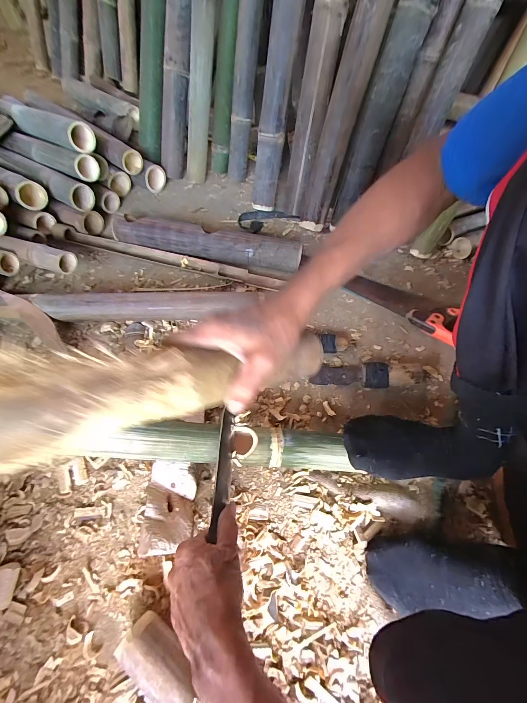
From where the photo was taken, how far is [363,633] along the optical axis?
37.3 cm

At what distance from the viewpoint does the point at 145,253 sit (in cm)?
73.9

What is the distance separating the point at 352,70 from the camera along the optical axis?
1.933 feet

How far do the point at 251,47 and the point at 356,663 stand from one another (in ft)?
3.85

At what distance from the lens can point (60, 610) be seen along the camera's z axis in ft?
1.25

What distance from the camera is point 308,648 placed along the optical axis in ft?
1.19

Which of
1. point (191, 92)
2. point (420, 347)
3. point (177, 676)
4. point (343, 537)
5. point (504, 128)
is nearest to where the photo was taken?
point (504, 128)

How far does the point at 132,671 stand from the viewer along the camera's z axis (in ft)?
1.05

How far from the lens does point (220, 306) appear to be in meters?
0.60

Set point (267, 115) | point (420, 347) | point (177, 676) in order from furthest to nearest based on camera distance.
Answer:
1. point (267, 115)
2. point (420, 347)
3. point (177, 676)

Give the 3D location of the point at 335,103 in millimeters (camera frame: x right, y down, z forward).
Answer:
(158, -544, 625)

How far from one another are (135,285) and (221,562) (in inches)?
24.76

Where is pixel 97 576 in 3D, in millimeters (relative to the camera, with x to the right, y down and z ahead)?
(-235, 318, 403)

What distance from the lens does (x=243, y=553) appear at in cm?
41.8

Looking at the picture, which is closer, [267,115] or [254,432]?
[254,432]

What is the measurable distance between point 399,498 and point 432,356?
0.30 metres

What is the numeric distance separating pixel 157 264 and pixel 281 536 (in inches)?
25.83

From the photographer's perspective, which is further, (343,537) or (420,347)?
(420,347)

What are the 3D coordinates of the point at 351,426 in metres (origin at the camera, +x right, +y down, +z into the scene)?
(0.132, 0.113, 0.429)

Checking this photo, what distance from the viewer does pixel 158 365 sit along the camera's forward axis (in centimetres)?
23.1

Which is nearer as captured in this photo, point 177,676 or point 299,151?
point 177,676

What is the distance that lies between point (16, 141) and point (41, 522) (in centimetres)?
97.1

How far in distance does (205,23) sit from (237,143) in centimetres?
25.3
